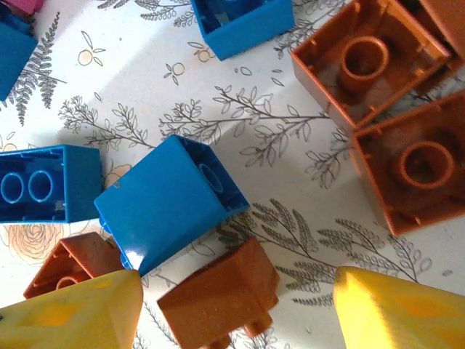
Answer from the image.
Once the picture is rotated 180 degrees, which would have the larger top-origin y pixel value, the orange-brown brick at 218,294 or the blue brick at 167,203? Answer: The blue brick.
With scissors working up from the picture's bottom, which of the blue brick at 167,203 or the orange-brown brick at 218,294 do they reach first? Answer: The orange-brown brick.
